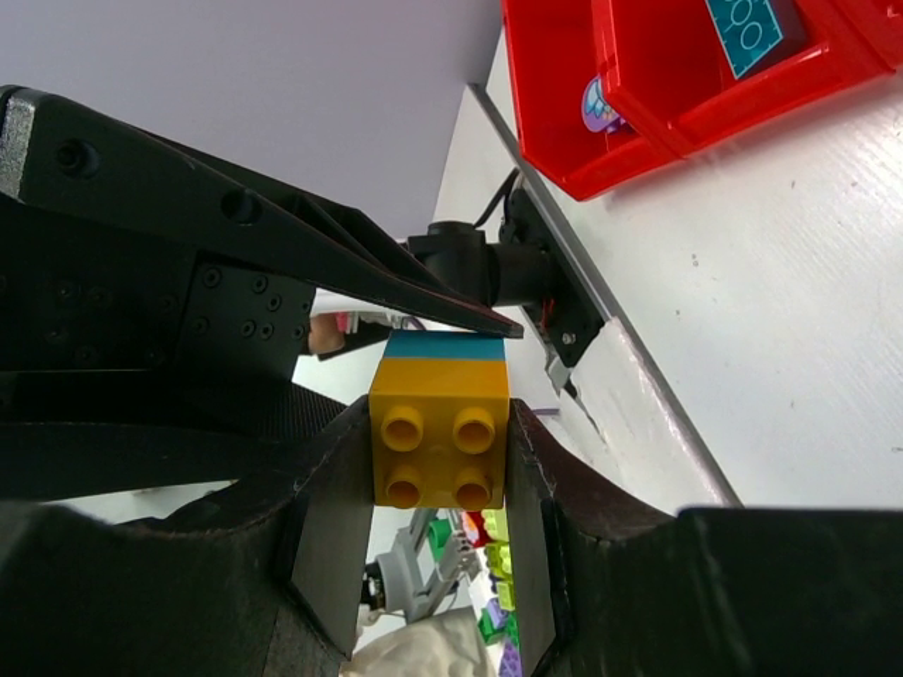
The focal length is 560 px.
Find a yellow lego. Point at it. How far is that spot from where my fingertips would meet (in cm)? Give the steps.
Where the fingertips would meet: at (442, 404), depth ≈ 14.9 cm
Yellow lego: at (440, 384), depth ≈ 13.2 cm
Ahead = object depth − fingertip depth = 13.2 − 14.9 = -1.7 cm
Right of the fingertips ≈ 0.0 cm
Down from the fingertips ≈ -0.7 cm
Total distance = √(ahead² + right² + down²) = √((-1.7)² + 0.0² + (-0.7)²) = 1.8 cm
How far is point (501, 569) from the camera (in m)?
0.713
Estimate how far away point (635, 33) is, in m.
0.320
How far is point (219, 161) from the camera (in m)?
0.143
